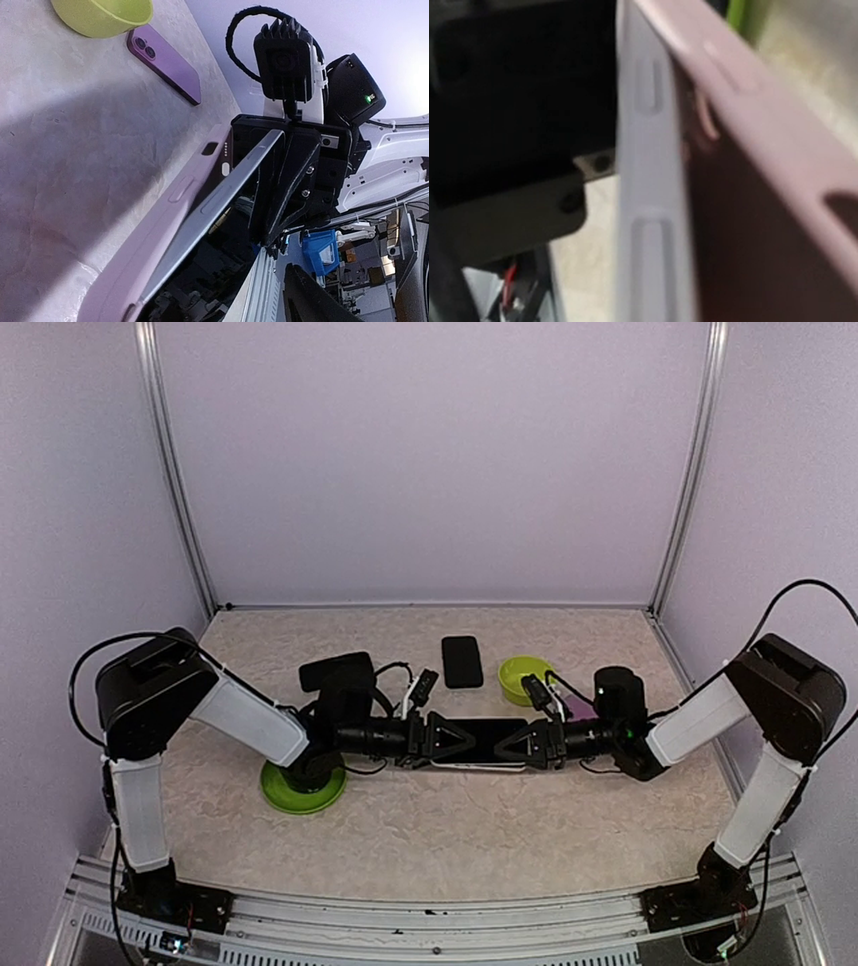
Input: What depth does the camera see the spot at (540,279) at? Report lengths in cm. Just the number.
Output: 53.0
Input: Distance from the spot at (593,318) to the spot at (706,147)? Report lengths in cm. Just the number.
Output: 34.0
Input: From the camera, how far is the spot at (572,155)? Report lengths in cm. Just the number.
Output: 19.5
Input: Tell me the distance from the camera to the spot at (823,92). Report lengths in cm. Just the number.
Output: 26.3
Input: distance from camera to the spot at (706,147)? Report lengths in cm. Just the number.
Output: 10.1
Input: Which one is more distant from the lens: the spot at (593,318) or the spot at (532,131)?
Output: spot at (593,318)
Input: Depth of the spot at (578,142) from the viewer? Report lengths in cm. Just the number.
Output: 19.5
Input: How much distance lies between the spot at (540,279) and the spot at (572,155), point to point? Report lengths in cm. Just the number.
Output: 35.2
